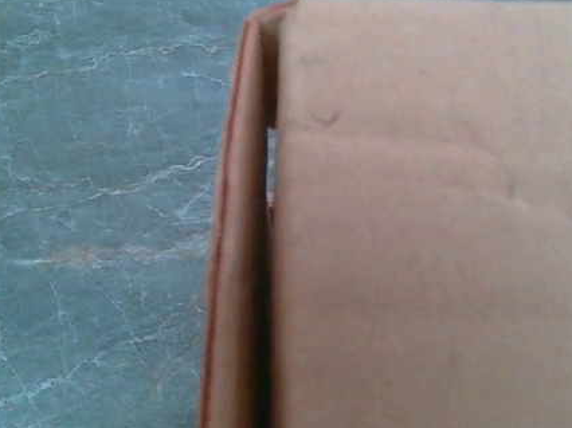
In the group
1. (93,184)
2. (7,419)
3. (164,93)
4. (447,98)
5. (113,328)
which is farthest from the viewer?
(164,93)

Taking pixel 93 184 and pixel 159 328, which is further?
pixel 93 184

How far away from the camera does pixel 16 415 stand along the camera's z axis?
17.9cm

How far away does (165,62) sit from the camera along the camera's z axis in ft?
0.875

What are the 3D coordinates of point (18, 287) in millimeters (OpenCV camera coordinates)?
(-103, 28, 200)

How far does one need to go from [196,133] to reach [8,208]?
3.46 inches

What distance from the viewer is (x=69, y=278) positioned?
206 millimetres

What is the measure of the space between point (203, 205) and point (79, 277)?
0.060m

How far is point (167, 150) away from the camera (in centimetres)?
24.3

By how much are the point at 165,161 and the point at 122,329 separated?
0.079m

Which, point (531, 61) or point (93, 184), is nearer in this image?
point (531, 61)

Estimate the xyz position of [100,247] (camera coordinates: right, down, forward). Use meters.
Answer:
(-0.076, 0.014, 0.214)

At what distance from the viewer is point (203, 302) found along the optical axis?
0.213 meters

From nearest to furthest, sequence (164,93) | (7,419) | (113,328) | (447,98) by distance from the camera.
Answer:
1. (447,98)
2. (7,419)
3. (113,328)
4. (164,93)

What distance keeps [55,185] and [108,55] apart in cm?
7.6

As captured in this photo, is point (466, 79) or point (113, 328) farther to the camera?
point (113, 328)

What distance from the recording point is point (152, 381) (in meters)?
0.195

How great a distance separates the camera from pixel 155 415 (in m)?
0.190

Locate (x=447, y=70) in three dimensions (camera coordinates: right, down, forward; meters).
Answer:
(0.013, -0.012, 0.044)

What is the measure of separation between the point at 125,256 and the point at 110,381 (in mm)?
50

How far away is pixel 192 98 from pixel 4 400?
0.155 metres

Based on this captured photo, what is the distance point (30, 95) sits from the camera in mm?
240

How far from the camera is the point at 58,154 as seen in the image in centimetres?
22.9
